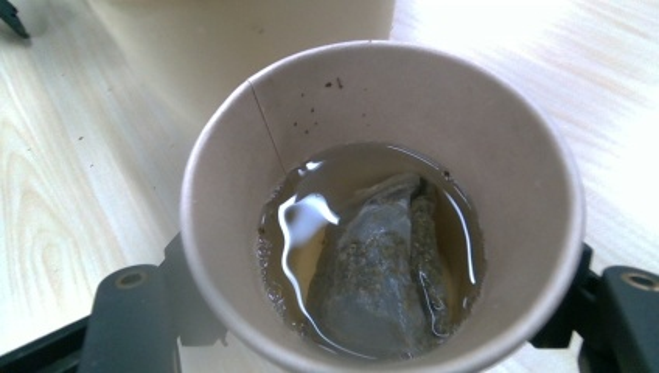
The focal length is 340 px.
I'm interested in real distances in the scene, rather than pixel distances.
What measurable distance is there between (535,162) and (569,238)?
0.02 m

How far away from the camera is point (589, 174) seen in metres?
0.19

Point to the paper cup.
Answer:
(381, 210)

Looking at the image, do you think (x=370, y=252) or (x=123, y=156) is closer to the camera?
(x=370, y=252)

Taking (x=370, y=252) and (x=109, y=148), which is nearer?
(x=370, y=252)

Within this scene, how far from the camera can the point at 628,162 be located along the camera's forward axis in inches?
7.72

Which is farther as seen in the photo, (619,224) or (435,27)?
(435,27)

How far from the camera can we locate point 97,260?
0.19 metres

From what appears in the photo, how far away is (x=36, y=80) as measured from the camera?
0.29 meters

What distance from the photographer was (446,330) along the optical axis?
8.0cm

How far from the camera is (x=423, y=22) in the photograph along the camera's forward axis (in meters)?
0.28

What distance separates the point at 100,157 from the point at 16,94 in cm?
12.6

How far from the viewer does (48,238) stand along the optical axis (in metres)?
0.20

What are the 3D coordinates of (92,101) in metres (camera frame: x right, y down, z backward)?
(-0.188, -0.067, -0.267)

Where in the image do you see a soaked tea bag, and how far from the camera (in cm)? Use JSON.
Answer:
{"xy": [381, 280], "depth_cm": 8.4}

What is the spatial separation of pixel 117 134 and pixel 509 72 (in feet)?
0.94

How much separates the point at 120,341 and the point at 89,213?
0.20m

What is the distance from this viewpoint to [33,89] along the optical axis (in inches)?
11.13

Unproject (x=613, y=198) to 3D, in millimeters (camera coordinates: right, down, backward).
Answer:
(157, 7, -185)
